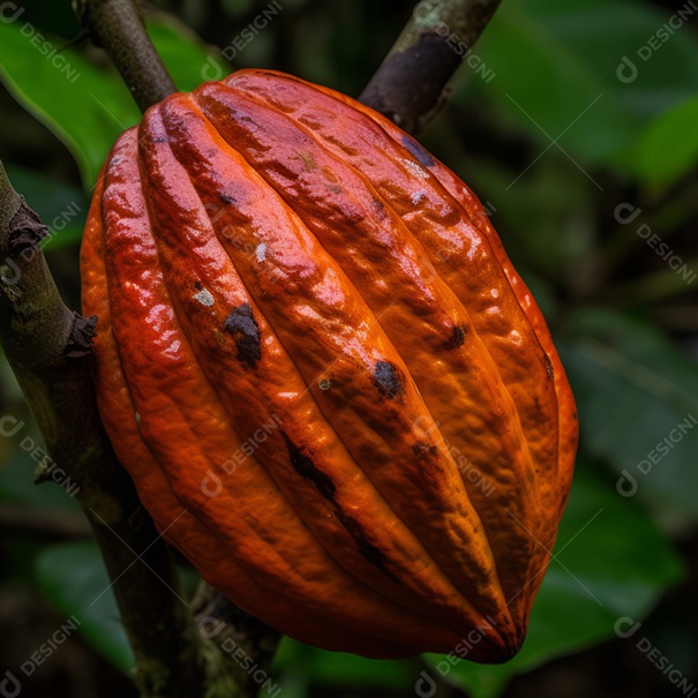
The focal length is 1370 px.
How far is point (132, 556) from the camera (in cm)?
36.1
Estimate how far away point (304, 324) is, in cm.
33.7
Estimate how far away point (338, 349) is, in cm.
33.6
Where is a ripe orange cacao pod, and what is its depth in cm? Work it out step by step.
Position in the image: (327, 369)
Edges: (172, 95), (490, 658)
Span in pixels = sqrt((490 - 172)^2 + (658 - 95)^2) = 647 px
True span: about 16.3 cm
Distance from the camera = focal length * true span / span in pixels = 1370 * 16.3 / 647 = 34.5 cm
